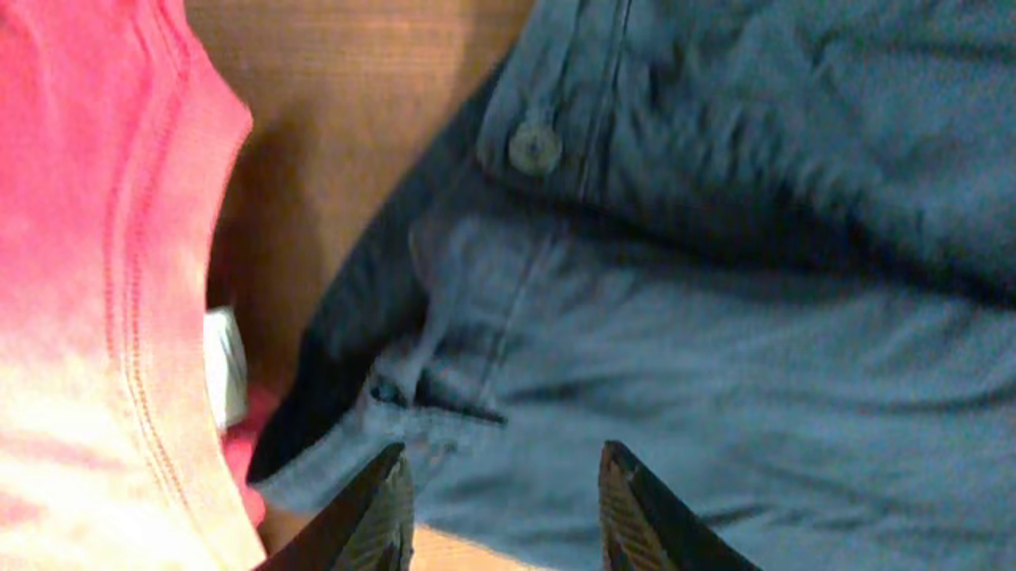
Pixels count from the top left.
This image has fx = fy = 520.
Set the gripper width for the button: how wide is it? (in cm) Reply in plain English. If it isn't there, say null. The button is roughly 2 cm across.
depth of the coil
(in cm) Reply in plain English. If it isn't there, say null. null
